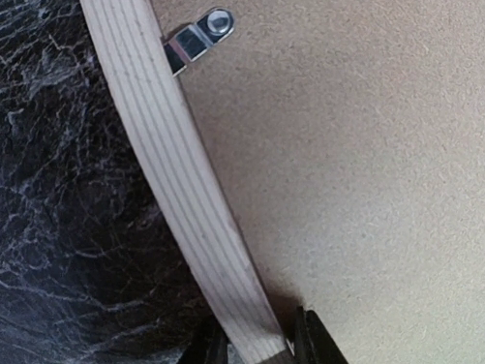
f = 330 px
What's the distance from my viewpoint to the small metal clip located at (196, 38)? 8.6 centimetres.
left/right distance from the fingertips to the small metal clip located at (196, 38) It's 1.8 centimetres left.
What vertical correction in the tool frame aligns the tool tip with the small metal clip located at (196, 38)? 8.0 centimetres up relative to the gripper axis.
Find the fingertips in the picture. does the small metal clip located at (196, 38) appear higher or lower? In the picture, the small metal clip located at (196, 38) appears higher than the fingertips.
